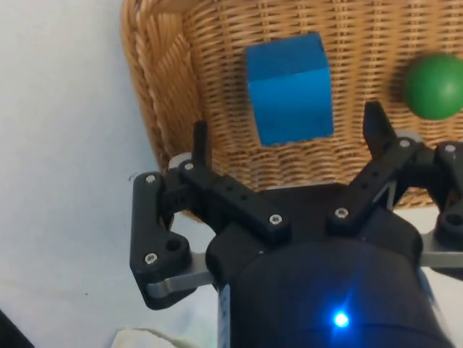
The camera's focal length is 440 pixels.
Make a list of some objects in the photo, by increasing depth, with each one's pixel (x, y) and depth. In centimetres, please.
- blue box: [289, 80], 26.1 cm
- green ball: [433, 88], 28.6 cm
- wicker basket: [186, 59], 30.3 cm

